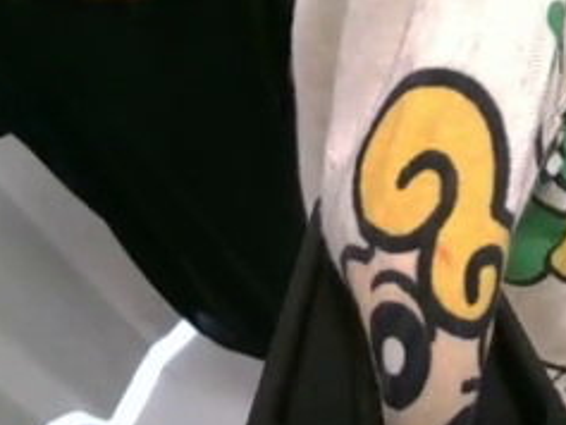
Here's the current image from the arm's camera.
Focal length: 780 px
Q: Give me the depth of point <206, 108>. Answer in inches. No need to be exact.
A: about 24 inches
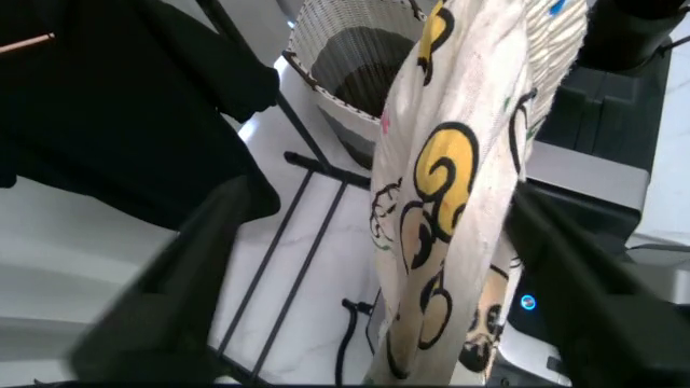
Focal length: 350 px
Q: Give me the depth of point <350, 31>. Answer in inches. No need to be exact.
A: about 44 inches
